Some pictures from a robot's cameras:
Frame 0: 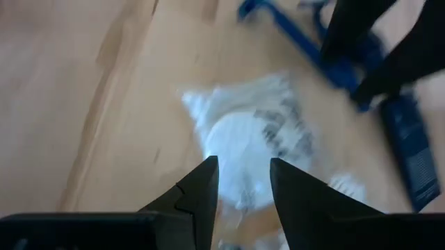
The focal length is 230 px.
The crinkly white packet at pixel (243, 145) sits 15.9 centimeters from the camera.
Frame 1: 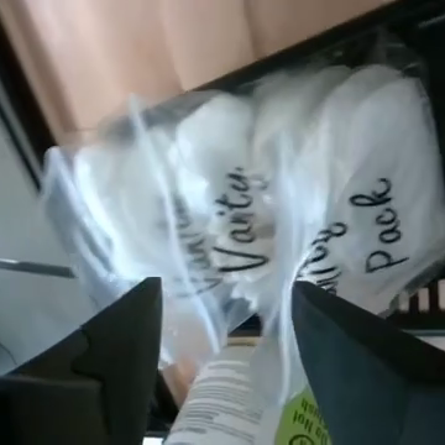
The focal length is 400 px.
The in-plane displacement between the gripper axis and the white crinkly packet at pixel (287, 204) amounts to 1.9 centimeters to the right and 2.0 centimeters up.
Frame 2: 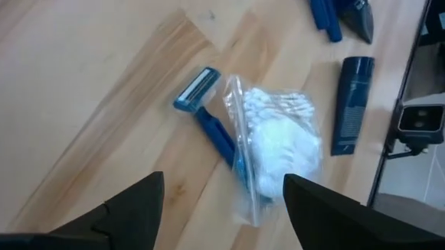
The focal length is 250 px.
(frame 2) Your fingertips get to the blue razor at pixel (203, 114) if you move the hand 0.9 centimeters to the left, 1.6 centimeters up and 5.9 centimeters forward.
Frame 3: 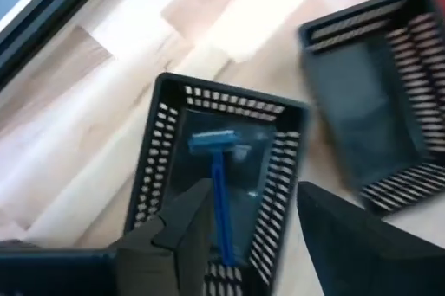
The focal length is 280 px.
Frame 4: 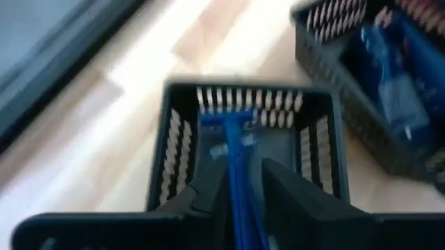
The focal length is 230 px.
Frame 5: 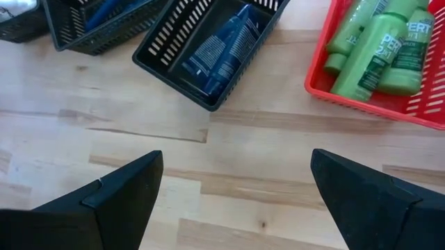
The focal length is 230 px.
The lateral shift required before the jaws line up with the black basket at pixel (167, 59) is 7.7 centimeters to the left.
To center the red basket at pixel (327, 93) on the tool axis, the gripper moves 7.9 centimeters to the right and 1.3 centimeters up.
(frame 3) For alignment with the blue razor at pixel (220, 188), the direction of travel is left.
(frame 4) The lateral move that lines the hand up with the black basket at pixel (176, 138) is 4.4 centimeters to the left.
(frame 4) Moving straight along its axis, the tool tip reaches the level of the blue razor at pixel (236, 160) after 4.7 centimeters.
